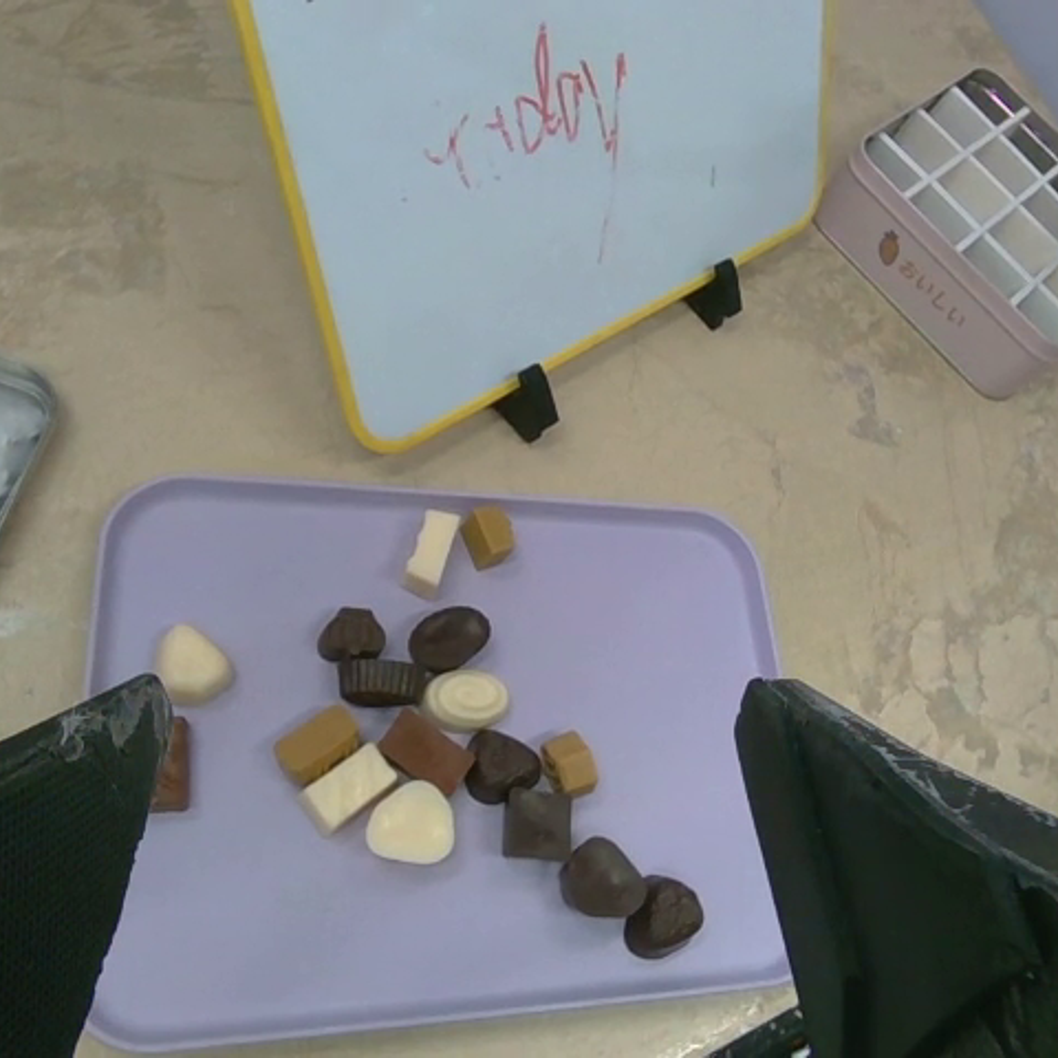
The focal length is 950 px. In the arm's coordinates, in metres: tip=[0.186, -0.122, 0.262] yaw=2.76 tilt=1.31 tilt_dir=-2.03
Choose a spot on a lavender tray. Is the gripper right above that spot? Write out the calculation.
Lavender tray: pixel (292, 937)
Going straight down, the gripper lands at: (318, 886)
Error right in the picture ≈ -0.007 m
Error up in the picture ≈ -0.019 m
Picture right, in the arm's axes = (cos(yaw), sin(yaw)) = (cos(2.76), sin(2.76)) = (-0.928, 0.372)
Picture up, in the arm's axes = (-sin(yaw), cos(yaw)) = (-0.372, -0.928)
Move = error right * picture right + error up * picture up = -0.007 * (-0.928, 0.372) + (-0.019) * (-0.372, -0.928) = (0.014, 0.015) m
Goal = tip + move = (0.186, -0.122) + (0.014, 0.015) = (0.200, -0.107) m
Length of the move = sqrt(0.014^2 + 0.015^2) = 0.021 m
Lined up (within 0.02 m)? 0.021 >= 0.02, so no
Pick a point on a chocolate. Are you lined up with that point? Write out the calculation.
Chocolate: pixel (448, 640)
Going straight down, the gripper lands at: (318, 886)
Error right in the picture ≈ 0.043 m
Error up in the picture ≈ 0.097 m
Picture right, in the arm's axes = (cos(yaw), sin(yaw)) = (cos(2.76), sin(2.76)) = (-0.928, 0.372)
Picture up, in the arm's axes = (-sin(yaw), cos(yaw)) = (-0.372, -0.928)
Move = error right * picture right + error up * picture up = 0.043 * (-0.928, 0.372) + 0.097 * (-0.372, -0.928) = (-0.076, -0.074) m
Goal = tip + move = (0.186, -0.122) + (-0.076, -0.074) = (0.110, -0.196) m
Length of the move = sqrt((-0.076)^2 + (-0.074)^2) = 0.106 m
Lined up (within 0.02 m)? 0.106 >= 0.02, so no
